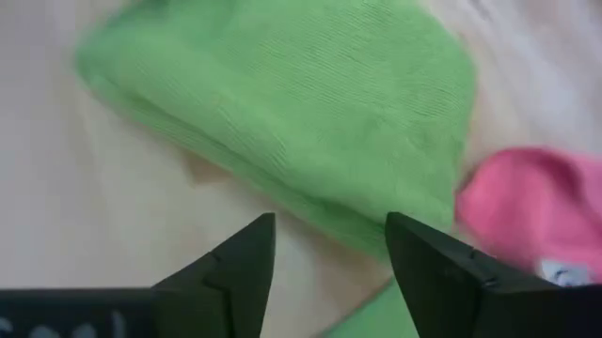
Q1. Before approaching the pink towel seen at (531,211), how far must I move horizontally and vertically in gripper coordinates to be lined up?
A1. Move the gripper 4.7 inches to the right and 1.0 inches down.

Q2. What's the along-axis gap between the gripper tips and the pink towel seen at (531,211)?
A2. 2.2 inches from the fingertips.

